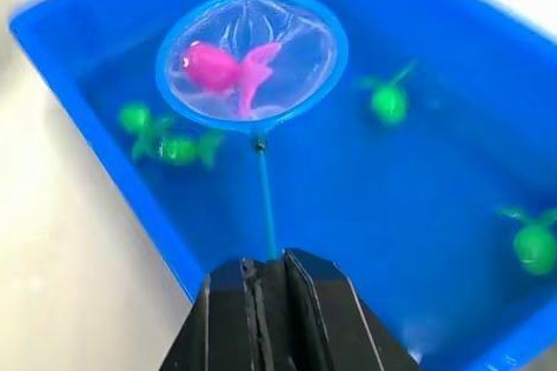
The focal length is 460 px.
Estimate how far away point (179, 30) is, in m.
0.188
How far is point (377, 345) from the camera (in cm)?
6.3
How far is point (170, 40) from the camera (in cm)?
19.1
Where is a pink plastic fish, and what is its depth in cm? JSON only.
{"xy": [227, 68], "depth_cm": 18.2}
